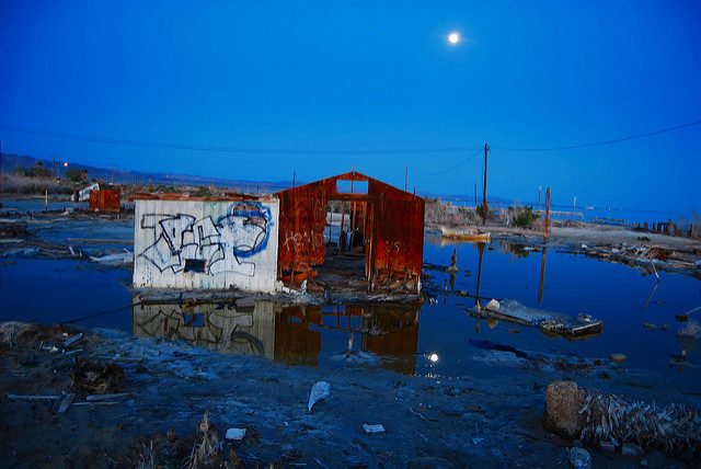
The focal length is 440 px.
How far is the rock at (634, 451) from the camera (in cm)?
568.4
